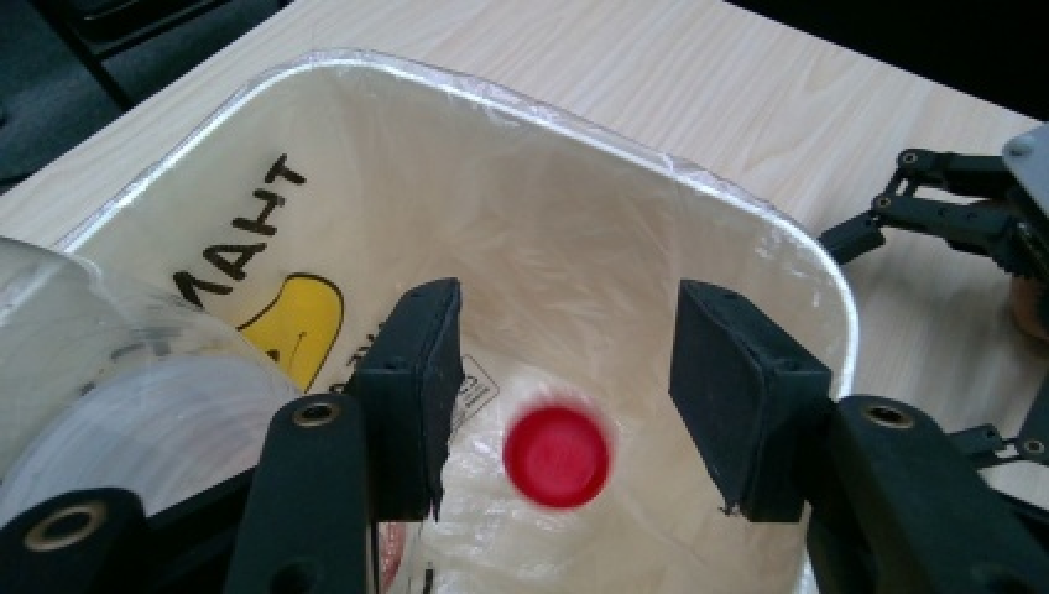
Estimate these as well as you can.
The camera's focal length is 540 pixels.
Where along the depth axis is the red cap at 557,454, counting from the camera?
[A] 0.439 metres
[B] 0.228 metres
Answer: B
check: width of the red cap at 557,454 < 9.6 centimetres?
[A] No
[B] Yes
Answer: B
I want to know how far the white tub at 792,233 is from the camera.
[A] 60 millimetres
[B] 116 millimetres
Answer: B
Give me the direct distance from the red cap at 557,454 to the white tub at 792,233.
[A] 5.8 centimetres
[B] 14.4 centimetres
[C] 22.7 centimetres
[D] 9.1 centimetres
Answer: B
